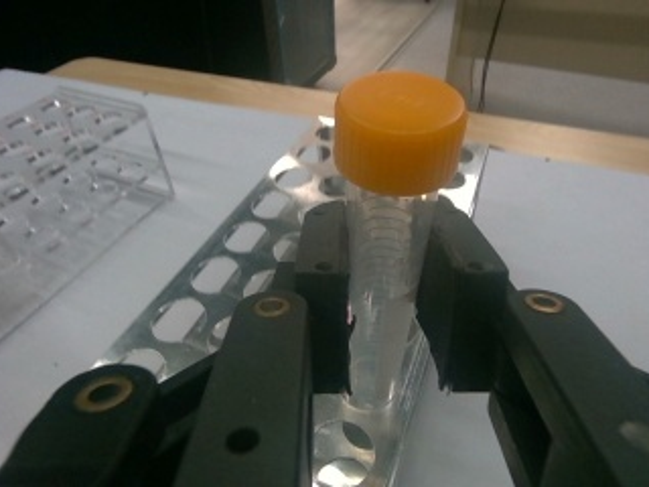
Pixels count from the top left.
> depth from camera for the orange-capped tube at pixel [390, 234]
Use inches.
3 in
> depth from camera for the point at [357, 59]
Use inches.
92 in
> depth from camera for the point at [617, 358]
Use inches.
2 in
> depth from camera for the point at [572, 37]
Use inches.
48 in
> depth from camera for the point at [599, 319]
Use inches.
9 in
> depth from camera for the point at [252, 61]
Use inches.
59 in
